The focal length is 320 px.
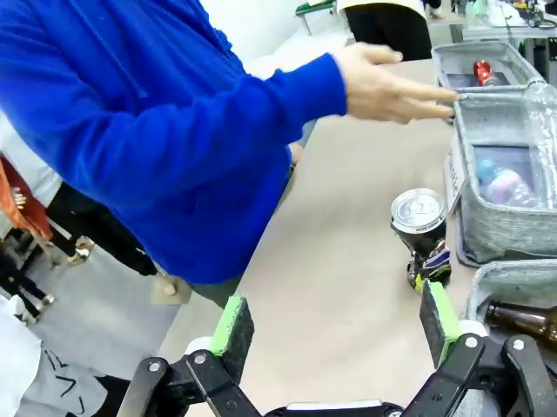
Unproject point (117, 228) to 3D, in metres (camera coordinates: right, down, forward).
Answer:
(-0.847, 0.078, 1.515)

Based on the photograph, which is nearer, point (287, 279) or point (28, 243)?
point (287, 279)

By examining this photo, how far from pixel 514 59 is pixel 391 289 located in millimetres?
648

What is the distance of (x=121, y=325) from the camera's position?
1.891 meters

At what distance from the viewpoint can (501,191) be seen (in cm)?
35.0

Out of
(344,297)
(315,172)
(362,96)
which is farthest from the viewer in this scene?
(315,172)

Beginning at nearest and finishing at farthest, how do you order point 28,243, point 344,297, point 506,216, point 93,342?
1. point 506,216
2. point 344,297
3. point 93,342
4. point 28,243

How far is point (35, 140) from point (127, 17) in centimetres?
21.0

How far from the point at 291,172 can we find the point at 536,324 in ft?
1.732

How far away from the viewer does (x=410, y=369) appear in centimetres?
30.1

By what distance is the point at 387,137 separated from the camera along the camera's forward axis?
23.82 inches

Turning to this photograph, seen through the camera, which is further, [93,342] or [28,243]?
[28,243]

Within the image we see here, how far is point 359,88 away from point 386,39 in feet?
3.883

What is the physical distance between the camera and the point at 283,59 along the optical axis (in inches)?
51.94

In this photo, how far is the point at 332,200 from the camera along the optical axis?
1.779ft

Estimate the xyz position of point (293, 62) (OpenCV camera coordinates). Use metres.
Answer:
(0.063, -0.642, 1.233)

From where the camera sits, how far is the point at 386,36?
121.3 centimetres

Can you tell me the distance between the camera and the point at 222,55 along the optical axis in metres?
0.511

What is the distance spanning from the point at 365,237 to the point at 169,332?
1.592 metres

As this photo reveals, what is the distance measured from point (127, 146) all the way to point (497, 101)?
1.861 feet

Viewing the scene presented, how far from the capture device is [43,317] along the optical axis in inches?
92.08

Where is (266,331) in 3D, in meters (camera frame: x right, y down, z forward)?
(-0.016, 0.162, 0.411)
